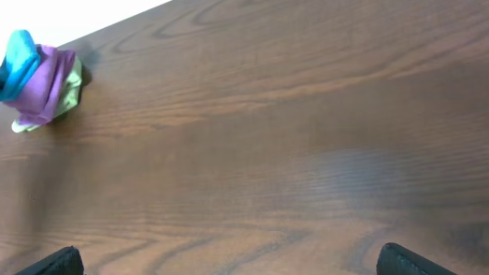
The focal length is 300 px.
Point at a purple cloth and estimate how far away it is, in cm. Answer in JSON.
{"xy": [36, 100], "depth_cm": 56.9}
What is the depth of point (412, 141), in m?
0.317
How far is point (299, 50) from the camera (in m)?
0.441
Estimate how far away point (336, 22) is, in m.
0.436
